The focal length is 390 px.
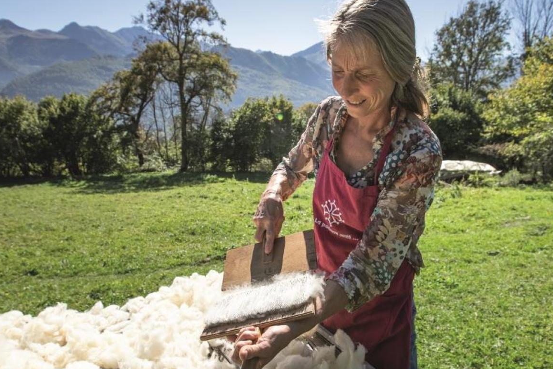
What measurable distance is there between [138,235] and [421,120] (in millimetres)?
8522

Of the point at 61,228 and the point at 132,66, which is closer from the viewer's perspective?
the point at 61,228

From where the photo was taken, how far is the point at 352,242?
5.93ft

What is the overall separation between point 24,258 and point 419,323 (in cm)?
730

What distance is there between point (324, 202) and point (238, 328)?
75 centimetres

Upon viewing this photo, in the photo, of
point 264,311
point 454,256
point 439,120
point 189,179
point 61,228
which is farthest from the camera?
point 439,120

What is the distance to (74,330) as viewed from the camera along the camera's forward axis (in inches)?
90.7

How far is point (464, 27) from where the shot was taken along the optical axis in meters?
37.8

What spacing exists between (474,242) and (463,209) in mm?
3312

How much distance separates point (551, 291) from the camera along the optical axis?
6.04 m

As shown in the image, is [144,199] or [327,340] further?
[144,199]

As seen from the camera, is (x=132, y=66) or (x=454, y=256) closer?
(x=454, y=256)

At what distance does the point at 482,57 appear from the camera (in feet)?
124

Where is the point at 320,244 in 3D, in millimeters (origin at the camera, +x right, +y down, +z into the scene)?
(222, 305, 1963)

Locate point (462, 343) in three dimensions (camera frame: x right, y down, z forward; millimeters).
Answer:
(2198, 1890, 4680)

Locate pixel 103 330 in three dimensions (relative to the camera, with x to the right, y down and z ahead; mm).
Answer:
(-1168, 986, 2522)

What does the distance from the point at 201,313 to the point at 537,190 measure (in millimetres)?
16017

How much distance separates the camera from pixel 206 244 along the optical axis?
8.47m

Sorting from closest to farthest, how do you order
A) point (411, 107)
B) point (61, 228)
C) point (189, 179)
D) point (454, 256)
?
1. point (411, 107)
2. point (454, 256)
3. point (61, 228)
4. point (189, 179)

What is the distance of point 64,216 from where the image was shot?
1140 centimetres

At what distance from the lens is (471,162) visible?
18733mm

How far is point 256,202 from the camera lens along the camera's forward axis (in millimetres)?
13424

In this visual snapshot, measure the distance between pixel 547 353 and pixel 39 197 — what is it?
16607 mm
